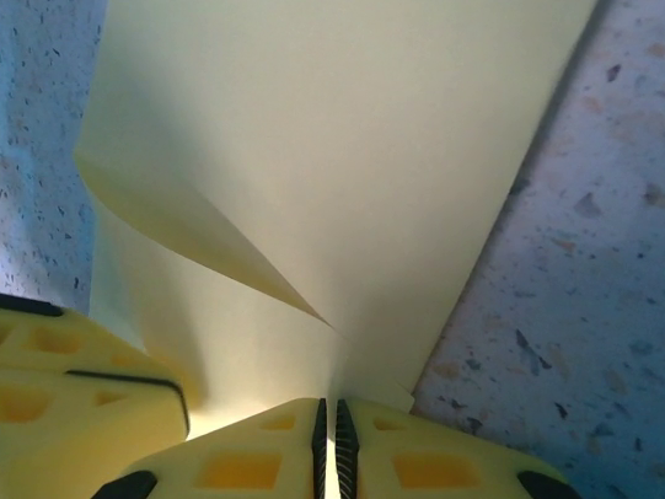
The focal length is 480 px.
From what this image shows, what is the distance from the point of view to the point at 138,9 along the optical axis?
9.9cm

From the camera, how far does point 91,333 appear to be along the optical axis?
0.346 ft

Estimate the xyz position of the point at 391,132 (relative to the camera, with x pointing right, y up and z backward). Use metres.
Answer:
(0.009, 0.018, -0.074)

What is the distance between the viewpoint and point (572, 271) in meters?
0.064

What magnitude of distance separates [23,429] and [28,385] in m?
0.012

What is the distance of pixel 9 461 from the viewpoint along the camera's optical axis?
6.8 cm

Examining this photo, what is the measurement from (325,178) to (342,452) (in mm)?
48

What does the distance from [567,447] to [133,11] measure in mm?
115

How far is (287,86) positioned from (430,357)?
0.052 meters

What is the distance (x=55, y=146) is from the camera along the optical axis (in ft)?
0.433

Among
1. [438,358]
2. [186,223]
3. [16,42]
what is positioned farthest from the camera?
[16,42]

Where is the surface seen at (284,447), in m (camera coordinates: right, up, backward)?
(-0.007, -0.029, -0.069)

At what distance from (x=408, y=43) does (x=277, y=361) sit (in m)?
0.065

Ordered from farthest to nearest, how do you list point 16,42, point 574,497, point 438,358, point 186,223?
point 16,42 → point 186,223 → point 438,358 → point 574,497

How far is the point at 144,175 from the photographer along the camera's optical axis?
11.0 centimetres

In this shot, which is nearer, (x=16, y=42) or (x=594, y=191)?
(x=594, y=191)

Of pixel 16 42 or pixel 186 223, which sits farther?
pixel 16 42

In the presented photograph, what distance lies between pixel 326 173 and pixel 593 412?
5.4cm

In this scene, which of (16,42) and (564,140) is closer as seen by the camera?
(564,140)

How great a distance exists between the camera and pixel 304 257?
0.293 ft

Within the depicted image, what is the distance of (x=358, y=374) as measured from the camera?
88 mm

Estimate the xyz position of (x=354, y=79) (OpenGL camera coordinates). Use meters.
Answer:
(0.003, 0.027, -0.075)

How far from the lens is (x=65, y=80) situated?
4.78 inches
